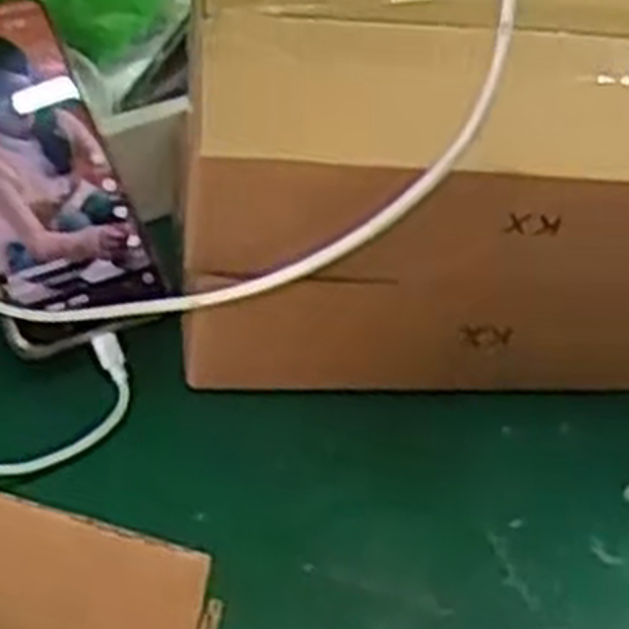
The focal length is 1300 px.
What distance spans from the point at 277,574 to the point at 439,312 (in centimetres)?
13.2

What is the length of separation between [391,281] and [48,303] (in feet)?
0.48

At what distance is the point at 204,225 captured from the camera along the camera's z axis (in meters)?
0.50

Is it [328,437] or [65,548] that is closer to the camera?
[65,548]

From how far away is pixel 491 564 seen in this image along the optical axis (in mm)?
507

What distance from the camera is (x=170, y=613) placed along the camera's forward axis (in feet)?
1.06

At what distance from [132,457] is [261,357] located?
77mm

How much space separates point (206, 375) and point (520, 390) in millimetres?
141

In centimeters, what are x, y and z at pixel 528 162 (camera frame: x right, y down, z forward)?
(7.9, -5.7, 49.2)

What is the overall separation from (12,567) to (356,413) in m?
0.26

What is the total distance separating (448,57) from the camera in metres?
0.51

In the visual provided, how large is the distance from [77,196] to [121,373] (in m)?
0.08

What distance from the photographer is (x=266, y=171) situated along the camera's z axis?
481mm

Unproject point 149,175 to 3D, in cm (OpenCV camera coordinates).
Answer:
(-8.2, -6.9, 63.7)

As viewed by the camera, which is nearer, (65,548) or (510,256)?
(65,548)

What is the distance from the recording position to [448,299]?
54.2 cm

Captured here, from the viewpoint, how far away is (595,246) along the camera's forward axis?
0.52 meters

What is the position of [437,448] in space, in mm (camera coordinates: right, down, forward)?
(52, 57, 560)

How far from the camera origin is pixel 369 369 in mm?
574

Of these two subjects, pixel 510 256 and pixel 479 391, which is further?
pixel 479 391

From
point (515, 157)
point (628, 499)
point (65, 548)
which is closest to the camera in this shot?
point (65, 548)

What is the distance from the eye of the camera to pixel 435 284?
21.08 inches

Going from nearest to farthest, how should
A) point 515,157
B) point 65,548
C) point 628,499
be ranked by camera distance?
point 65,548, point 515,157, point 628,499
